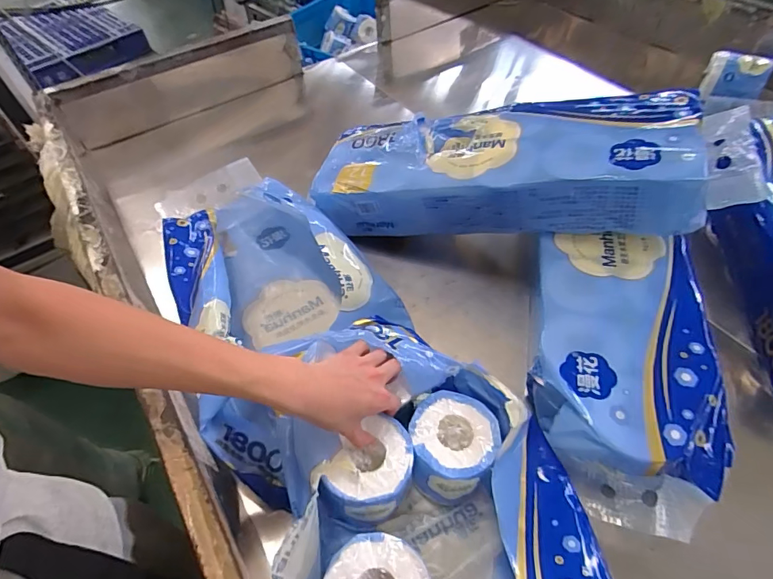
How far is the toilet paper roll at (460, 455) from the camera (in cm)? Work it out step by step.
Edges: (450, 391), (450, 505)
Actual size ≈ 14.3 cm
Size in pixels = 505 − 391 = 114 px
Focal length ≈ 450 px
Distance from the camera = focal length × actual size / size in pixels = 450 × 14.3 / 114 = 56.4 cm
